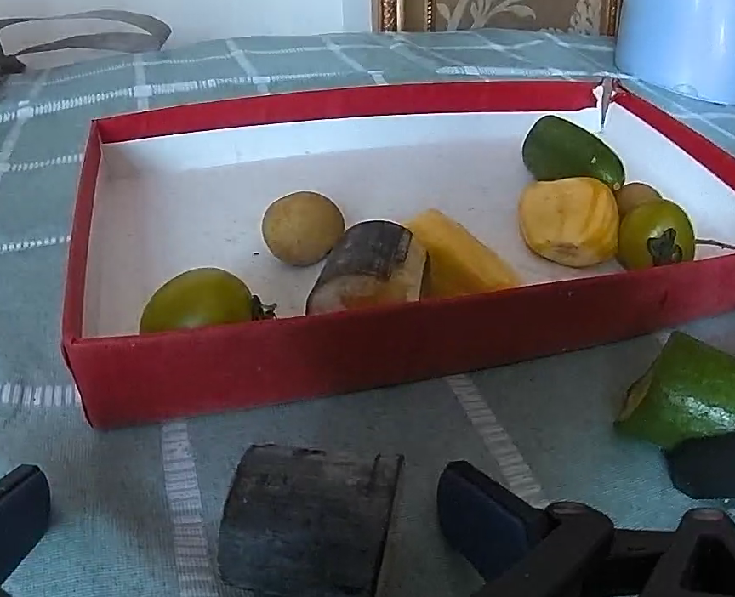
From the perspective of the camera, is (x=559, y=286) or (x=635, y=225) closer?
(x=559, y=286)

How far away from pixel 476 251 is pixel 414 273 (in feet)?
0.093

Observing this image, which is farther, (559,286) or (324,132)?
(324,132)

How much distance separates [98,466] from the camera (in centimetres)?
15.9

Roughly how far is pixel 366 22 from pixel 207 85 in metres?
0.346

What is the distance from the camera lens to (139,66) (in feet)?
1.672

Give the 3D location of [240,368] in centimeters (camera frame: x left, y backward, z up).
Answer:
(3.4, -17.0, -1.9)

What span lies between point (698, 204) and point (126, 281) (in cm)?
29.5

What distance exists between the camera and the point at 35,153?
0.345m

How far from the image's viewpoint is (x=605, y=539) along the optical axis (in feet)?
0.312

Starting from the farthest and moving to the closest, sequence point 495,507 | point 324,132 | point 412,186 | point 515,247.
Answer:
point 324,132 > point 412,186 > point 515,247 > point 495,507

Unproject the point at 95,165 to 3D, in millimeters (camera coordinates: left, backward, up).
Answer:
(122, -268, 62)

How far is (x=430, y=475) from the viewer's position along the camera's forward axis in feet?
0.552

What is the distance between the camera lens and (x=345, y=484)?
0.123 m

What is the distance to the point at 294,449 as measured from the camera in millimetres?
133

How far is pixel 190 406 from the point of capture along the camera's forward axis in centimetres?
17.4

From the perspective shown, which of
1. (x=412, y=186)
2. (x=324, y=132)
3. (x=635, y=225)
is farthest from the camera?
(x=324, y=132)

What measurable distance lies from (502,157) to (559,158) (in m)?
0.058

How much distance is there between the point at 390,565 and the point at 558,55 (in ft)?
1.892

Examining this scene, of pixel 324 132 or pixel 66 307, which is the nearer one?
pixel 66 307

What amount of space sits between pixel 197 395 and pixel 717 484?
0.495ft

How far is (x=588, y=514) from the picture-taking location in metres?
0.105

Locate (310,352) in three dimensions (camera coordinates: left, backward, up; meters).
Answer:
(0.015, -0.173, -0.015)
